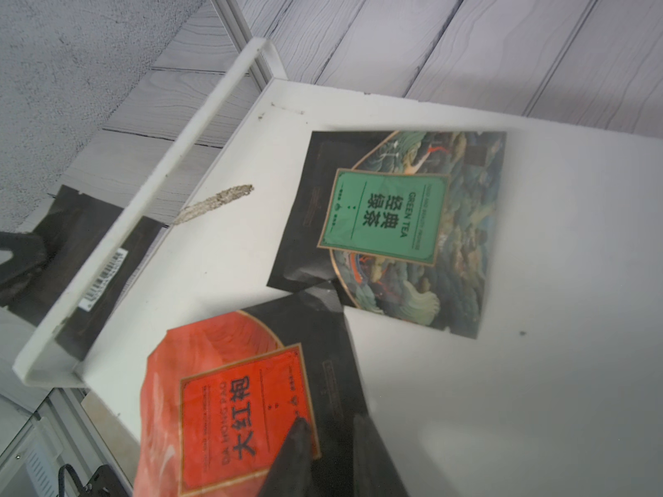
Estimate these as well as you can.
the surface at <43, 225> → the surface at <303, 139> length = 16.2 centimeters
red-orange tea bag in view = yes
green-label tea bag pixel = <390, 223>
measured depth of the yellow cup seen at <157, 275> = yellow cup not found
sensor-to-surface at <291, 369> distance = 10.3 centimeters
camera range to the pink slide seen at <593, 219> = pink slide not found
